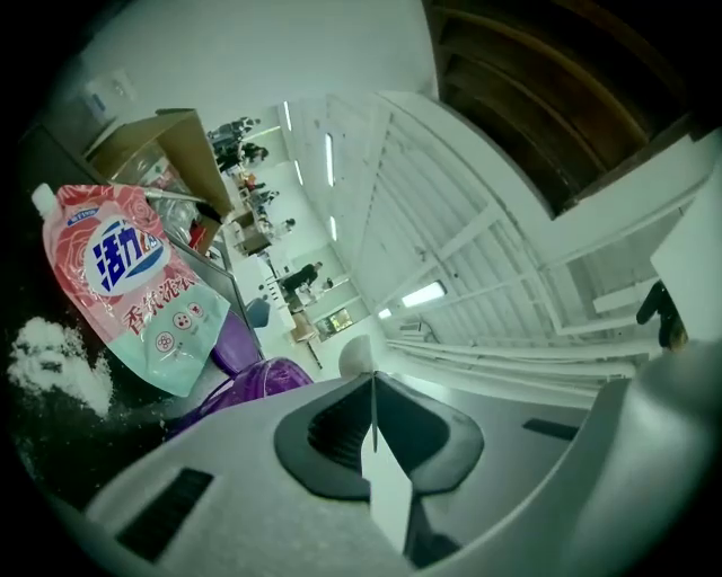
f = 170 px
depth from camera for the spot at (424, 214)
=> 6.3 feet
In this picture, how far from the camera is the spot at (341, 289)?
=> 15.8 feet
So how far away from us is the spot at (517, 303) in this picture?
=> 4.3 feet
